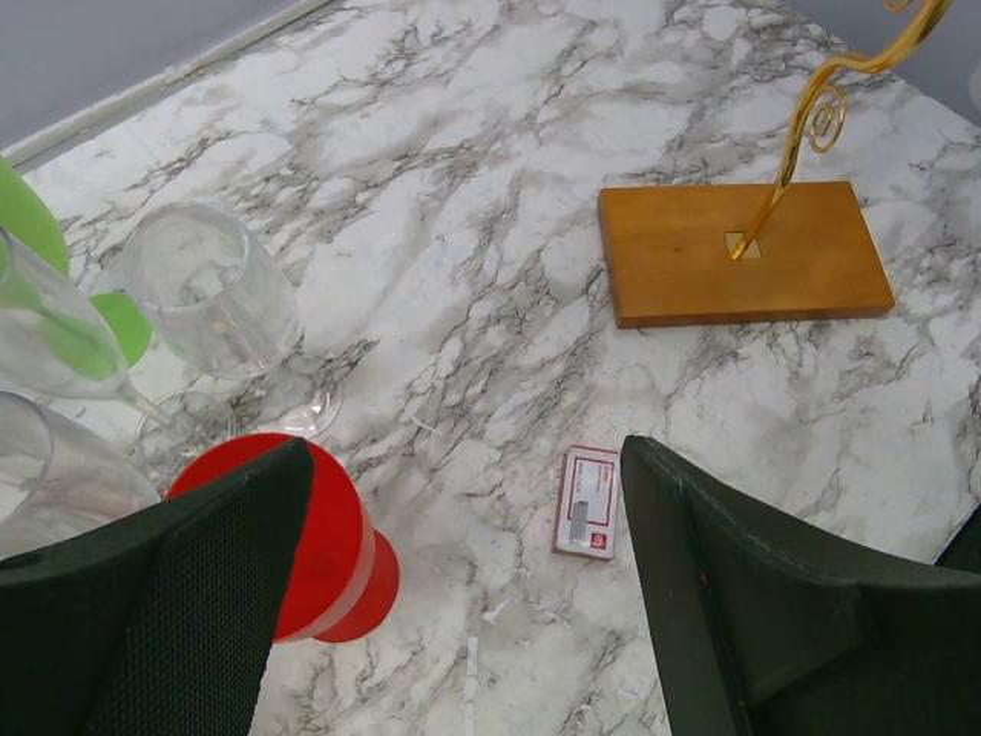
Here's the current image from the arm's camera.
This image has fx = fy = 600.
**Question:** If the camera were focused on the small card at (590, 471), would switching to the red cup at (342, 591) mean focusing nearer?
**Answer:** Yes

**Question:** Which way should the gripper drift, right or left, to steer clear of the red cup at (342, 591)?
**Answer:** Right

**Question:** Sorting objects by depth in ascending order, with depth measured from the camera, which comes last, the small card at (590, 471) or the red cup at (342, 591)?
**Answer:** The small card

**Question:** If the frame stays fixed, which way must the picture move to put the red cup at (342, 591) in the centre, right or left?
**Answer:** Right

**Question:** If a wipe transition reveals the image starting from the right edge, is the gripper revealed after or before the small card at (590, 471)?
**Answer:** After

